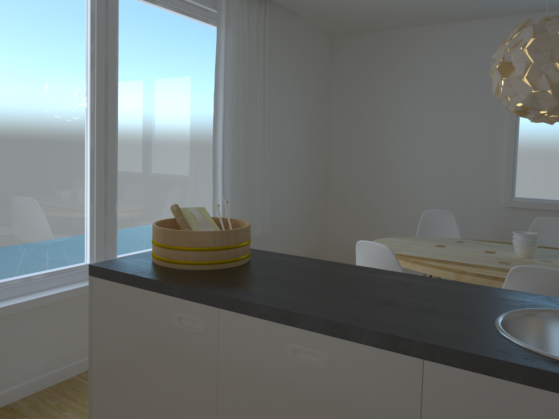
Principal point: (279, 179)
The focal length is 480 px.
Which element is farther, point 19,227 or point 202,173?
point 202,173

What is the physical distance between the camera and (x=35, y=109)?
2696 mm

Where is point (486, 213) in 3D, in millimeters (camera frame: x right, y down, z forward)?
(2032, 334, 4740)

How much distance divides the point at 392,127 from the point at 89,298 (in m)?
4.08

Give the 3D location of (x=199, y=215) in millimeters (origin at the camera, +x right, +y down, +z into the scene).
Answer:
(-333, 151, 2010)

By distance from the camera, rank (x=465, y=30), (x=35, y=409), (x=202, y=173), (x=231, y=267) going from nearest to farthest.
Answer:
(x=231, y=267), (x=35, y=409), (x=202, y=173), (x=465, y=30)

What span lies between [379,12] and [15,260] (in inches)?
144

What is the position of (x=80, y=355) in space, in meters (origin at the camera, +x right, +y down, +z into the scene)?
(-1.20, 1.07, 2.92)

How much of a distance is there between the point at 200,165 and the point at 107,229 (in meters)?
1.00

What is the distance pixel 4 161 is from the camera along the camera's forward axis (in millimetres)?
2569

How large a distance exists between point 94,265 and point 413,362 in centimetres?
115

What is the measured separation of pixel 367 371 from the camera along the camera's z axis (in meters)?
1.17

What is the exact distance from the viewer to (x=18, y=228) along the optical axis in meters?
2.65

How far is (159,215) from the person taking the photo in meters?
3.53

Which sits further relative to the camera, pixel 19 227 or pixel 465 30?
pixel 465 30

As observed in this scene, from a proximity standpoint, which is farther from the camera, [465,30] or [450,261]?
[465,30]

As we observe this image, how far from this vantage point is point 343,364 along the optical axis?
1.21 meters

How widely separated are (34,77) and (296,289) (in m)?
2.06

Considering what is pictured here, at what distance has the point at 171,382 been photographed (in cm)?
153

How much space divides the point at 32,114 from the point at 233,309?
194 centimetres

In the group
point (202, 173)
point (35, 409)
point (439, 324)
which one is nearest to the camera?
point (439, 324)

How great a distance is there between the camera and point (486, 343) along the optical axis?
110cm

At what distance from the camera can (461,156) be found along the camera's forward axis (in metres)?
4.85
